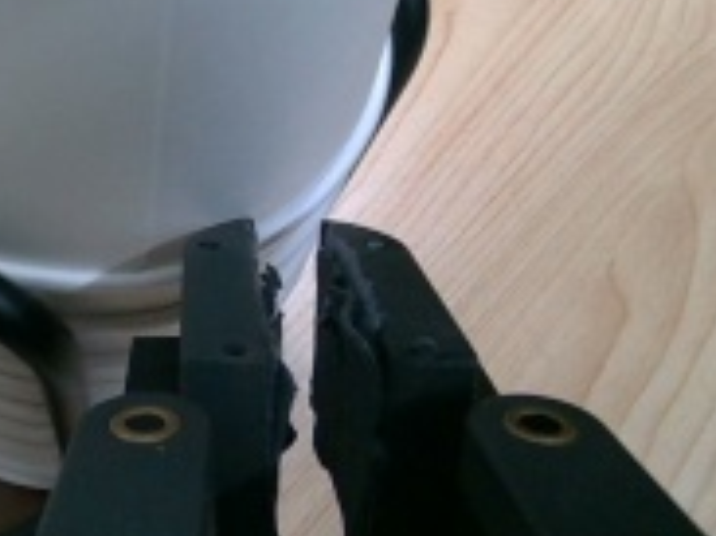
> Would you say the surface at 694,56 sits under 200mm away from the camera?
No
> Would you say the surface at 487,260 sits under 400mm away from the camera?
Yes
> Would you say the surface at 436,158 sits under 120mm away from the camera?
No
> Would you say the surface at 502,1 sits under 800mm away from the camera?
Yes
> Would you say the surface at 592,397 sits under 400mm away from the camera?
Yes
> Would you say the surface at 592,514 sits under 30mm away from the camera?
No
